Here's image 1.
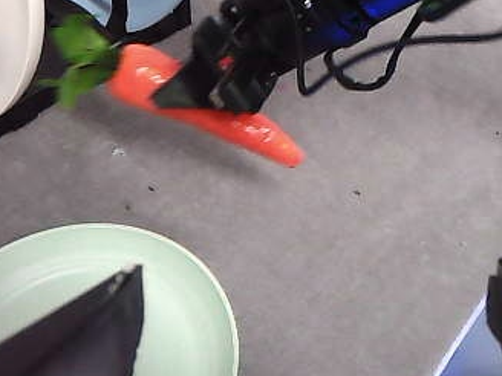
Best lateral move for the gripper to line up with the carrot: left.
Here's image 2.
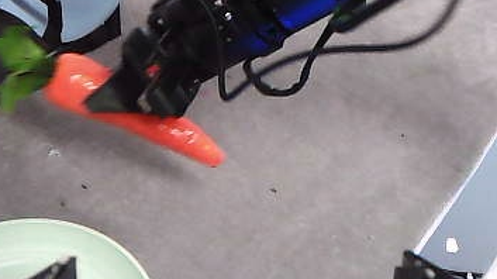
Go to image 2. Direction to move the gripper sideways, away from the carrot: right.
